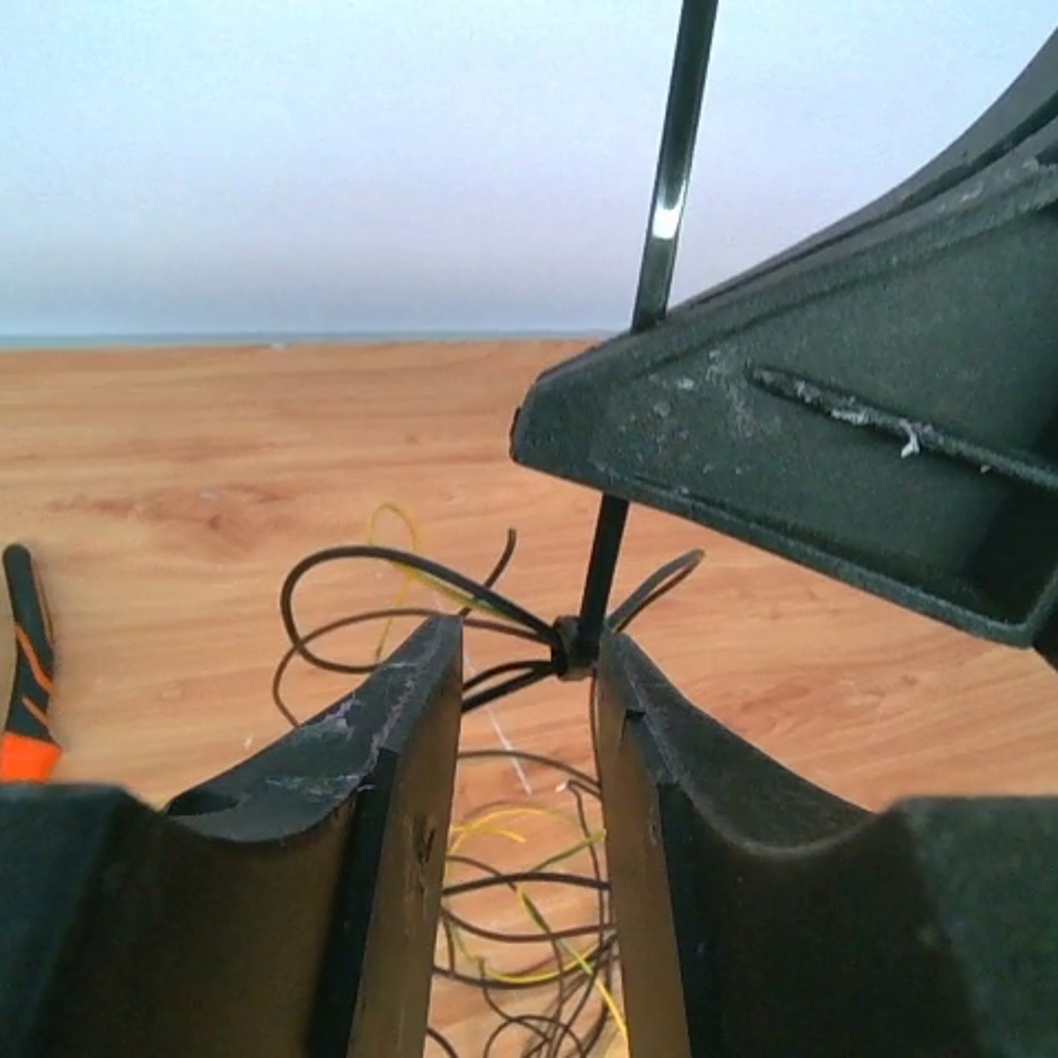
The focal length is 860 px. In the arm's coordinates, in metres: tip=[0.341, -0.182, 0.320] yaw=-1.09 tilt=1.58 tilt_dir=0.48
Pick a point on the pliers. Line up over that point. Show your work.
Pliers: at (27, 754)
Spot straight below the gripper: (374, 1016)
Gap right in the image ≈ -0.170 m
Gap up in the image ≈ 0.089 m
Image right, in the arm's axes = (cos(yaw), sin(yaw)) = (cos(-1.09), sin(-1.09)) = (0.462, -0.887)
Image up, in the arm's axes = (-sin(yaw), cos(yaw)) = (0.887, 0.462)
Move = gap right * image right + gap up * image up = -0.170 * (0.462, -0.887) + 0.089 * (0.887, 0.462) = (0.000, 0.192) m
New position = tip + move = (0.341, -0.182) + (0.000, 0.192) = (0.341, 0.010) m
Length of the move = sqrt(0.000^2 + 0.192^2) = 0.192 m
Lined up to begin with (within 0.02 m)? 0.192 >= 0.02, so no
